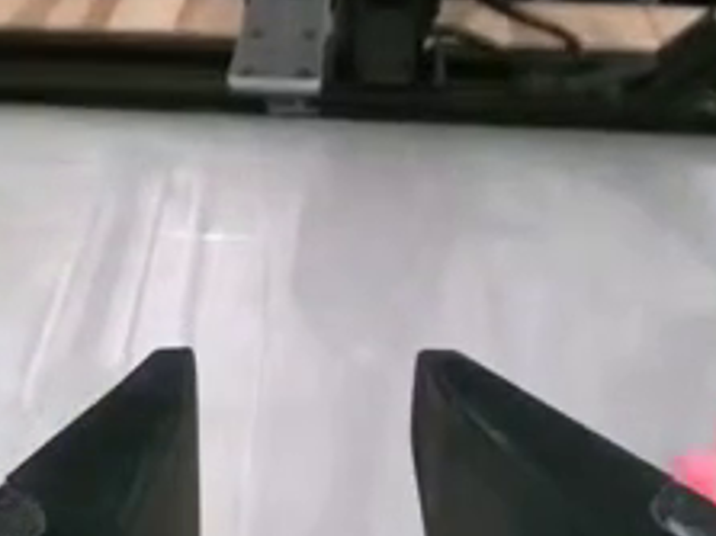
pixel (451, 406) depth value: 9.4 cm
pixel (213, 483) distance from lens: 35.1 cm
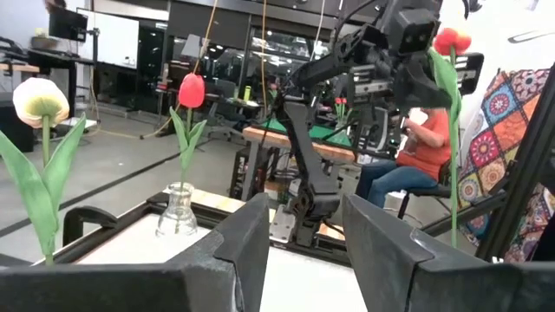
pixel (108, 150) depth value: 340.2 cm
pixel (174, 137) distance from lens: 450.3 cm
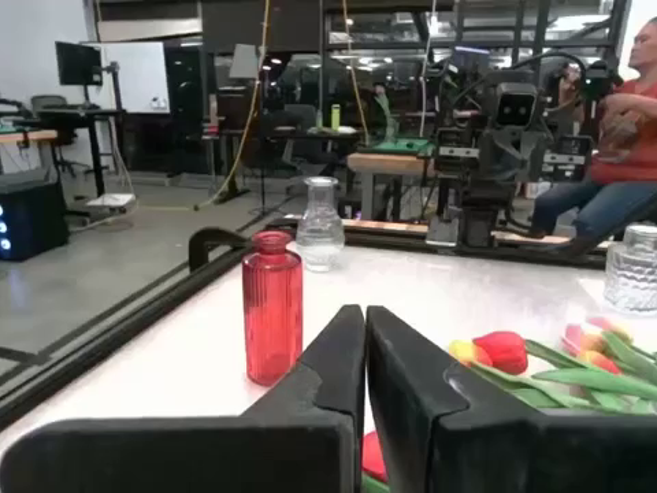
pixel (77, 308) depth value: 241.3 cm
pixel (460, 181) distance from lens: 71.5 cm
